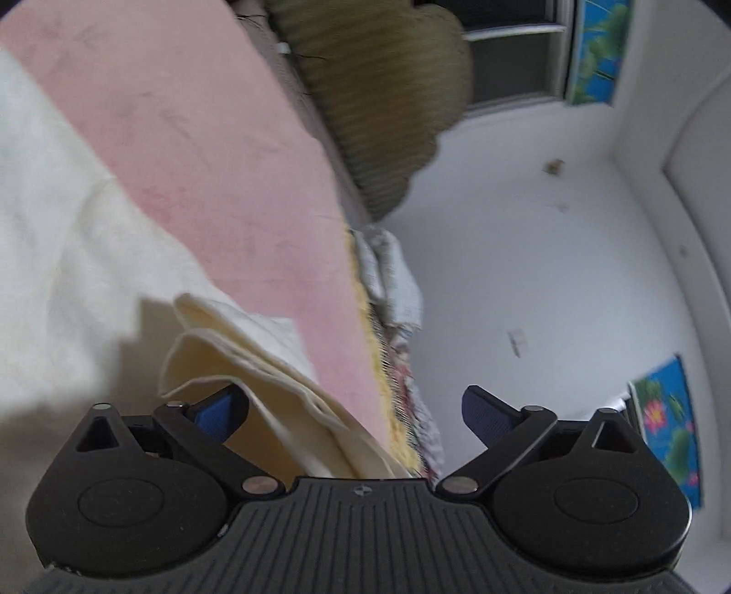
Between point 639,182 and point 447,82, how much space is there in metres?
1.89

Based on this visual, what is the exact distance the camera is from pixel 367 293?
1.09m

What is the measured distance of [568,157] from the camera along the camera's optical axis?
7.146 feet

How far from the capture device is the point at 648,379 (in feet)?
5.55

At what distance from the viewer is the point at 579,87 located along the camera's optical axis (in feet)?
4.88

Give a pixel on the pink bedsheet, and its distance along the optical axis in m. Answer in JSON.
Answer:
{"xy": [218, 151], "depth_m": 0.302}

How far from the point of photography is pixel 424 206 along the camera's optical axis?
8.096 ft

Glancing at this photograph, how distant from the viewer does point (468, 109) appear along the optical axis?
1.72 meters

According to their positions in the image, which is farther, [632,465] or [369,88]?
[369,88]

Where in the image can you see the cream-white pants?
(69, 238)

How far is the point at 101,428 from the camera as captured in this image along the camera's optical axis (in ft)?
0.24

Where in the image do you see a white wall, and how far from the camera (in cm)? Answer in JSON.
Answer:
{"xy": [547, 273], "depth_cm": 214.0}

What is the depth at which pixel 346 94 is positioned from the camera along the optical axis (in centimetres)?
139.8

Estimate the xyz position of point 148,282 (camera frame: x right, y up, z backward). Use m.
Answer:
(-0.115, 0.013, -0.158)

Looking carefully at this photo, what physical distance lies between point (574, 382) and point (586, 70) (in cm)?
201.0

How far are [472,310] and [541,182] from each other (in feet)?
3.97

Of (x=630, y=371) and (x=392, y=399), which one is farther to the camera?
(x=630, y=371)

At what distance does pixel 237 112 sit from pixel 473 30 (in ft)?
5.13

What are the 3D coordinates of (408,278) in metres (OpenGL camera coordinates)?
(0.172, 0.106, -1.277)

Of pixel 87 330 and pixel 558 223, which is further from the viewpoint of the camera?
pixel 558 223
